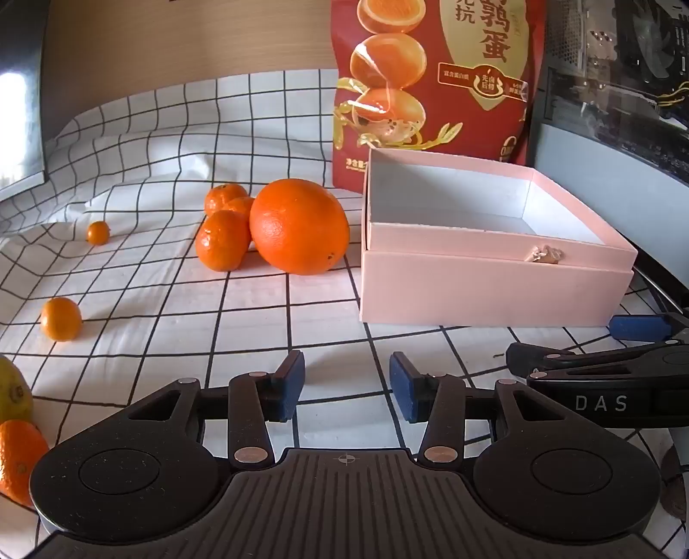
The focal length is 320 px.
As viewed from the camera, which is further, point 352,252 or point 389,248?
point 352,252

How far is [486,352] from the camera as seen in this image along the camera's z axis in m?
0.182

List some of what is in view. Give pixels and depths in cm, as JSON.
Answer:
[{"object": "pink box", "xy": [474, 297], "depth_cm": 18.9}]

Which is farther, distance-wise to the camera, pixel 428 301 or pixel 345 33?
pixel 345 33

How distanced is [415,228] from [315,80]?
33.2 centimetres

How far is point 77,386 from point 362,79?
39.8 cm

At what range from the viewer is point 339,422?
14.5cm

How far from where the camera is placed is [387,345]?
0.618ft

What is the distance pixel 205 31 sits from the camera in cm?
30.9

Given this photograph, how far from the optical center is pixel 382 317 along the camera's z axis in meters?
0.201

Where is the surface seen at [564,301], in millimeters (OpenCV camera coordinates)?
(153, 12, 187)

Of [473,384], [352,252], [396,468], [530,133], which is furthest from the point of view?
[530,133]

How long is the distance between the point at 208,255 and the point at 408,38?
0.306 metres

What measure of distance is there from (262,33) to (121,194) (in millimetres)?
282

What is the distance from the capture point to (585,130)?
0.320m

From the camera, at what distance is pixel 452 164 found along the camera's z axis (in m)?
0.325

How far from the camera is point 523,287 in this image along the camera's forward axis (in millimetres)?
183

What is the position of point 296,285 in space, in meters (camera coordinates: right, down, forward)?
(-0.036, 0.001, 0.236)
